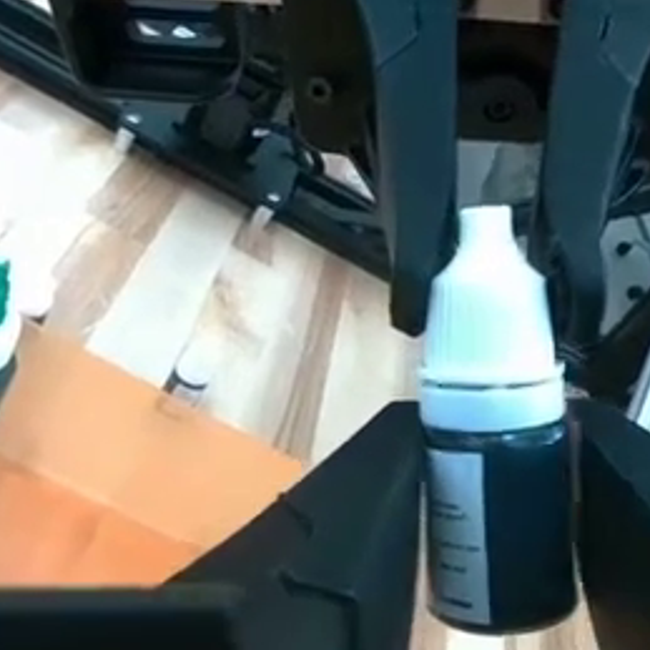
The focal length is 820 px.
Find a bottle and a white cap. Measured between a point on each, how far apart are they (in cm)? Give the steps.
Bottle: pixel (503, 565), depth ≈ 9.2 cm
White cap: pixel (490, 367), depth ≈ 9.3 cm
Difference in the image plane ≈ 2.2 cm
Depth difference = 9.3 - 9.2 = 0.1 cm
Distance = √(difference in the image plane² + depth difference²) = √(2.2² + 0.1²) = 2.2 cm
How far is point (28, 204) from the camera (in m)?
0.467
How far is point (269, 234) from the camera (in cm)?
59.0
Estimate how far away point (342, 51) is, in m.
0.149
